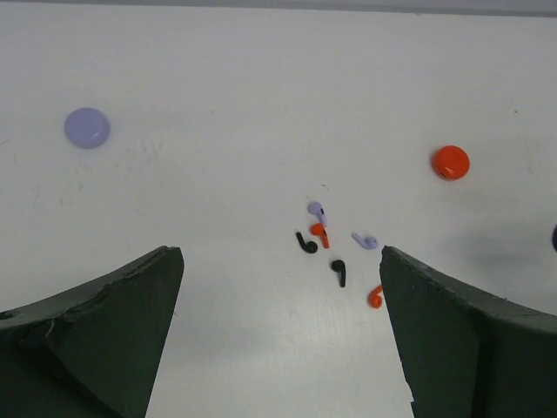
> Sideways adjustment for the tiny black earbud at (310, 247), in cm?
The left/right gap between the gripper fingers and the tiny black earbud at (310, 247) measures 3.5 centimetres to the right.
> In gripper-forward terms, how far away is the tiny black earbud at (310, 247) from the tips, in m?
Projected onto the approach axis, the distance from the fingertips to the tiny black earbud at (310, 247) comes to 0.148 metres.
